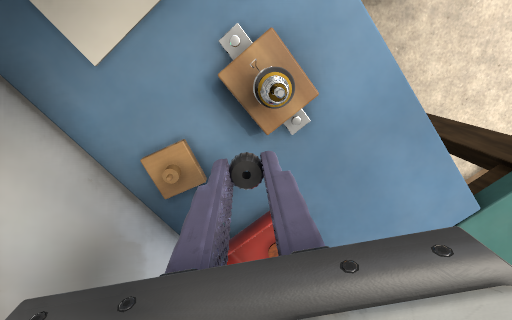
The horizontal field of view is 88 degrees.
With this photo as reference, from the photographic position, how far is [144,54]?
0.24 metres

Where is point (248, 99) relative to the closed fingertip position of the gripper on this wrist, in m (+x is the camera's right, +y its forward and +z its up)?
(0.001, 0.026, 0.061)

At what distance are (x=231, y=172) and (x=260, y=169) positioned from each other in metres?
0.02

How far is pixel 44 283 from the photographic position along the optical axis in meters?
0.17

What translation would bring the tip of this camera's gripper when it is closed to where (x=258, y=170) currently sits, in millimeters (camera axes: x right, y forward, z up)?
(9, -15, 0)

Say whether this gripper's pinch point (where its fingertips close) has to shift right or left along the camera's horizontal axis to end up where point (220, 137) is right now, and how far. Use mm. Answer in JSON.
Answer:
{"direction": "left", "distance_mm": 29}

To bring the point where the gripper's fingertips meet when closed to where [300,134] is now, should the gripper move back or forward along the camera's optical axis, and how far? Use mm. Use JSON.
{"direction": "forward", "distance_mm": 68}

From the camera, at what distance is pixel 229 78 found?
228mm

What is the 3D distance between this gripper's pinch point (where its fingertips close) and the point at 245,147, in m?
0.07

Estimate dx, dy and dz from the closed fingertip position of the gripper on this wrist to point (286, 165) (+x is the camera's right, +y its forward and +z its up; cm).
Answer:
(4.0, 7.9, 0.1)

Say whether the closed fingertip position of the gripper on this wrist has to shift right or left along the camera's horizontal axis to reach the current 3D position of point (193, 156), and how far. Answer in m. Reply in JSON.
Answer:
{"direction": "left", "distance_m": 0.057}

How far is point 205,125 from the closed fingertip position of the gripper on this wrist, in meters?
0.09

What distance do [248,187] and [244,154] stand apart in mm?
25

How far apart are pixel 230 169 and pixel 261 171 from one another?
0.02m

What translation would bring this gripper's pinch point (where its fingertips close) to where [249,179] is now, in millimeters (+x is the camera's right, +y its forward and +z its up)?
(3, -13, -7)

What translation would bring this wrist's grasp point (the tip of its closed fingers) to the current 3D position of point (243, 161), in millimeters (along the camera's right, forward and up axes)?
(-2, -17, 6)

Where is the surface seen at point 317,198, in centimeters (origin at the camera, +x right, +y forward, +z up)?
(7.0, 30.3, -4.4)

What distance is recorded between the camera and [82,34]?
233 mm

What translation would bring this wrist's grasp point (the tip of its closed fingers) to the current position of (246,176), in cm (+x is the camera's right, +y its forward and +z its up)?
(0.0, -0.8, -0.5)

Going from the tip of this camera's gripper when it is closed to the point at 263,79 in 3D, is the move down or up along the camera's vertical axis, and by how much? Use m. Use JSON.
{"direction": "up", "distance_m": 0.063}
